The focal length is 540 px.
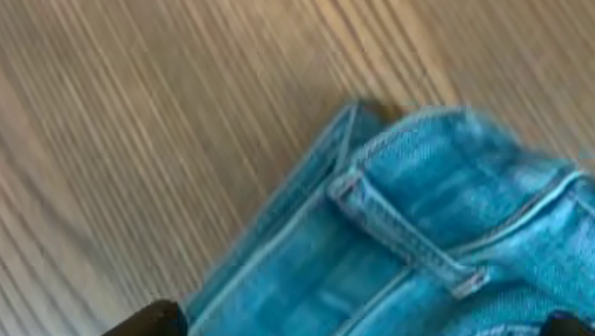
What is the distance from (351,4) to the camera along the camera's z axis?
0.791ft

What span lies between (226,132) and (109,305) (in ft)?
0.268

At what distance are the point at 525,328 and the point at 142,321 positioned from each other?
182 millimetres

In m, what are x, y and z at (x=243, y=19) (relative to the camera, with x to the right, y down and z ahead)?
(-0.023, -0.065, 0.240)

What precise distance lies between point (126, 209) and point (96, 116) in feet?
0.135

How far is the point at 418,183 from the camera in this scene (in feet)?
0.739

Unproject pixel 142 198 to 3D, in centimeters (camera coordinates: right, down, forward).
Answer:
(-6.2, 1.2, 23.1)

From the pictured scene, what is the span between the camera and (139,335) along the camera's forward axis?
0.083m

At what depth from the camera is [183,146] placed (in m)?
0.233

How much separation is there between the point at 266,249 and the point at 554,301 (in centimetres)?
12.4

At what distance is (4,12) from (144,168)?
0.090m

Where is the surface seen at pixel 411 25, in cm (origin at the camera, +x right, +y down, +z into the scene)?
(5.2, -6.5, 24.0)

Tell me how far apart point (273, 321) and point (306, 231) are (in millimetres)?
38

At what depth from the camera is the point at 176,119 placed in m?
0.235

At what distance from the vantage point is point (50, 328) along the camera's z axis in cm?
22.5

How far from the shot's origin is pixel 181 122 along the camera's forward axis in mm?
235

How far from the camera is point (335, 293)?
224 mm

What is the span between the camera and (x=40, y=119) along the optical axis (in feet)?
0.771
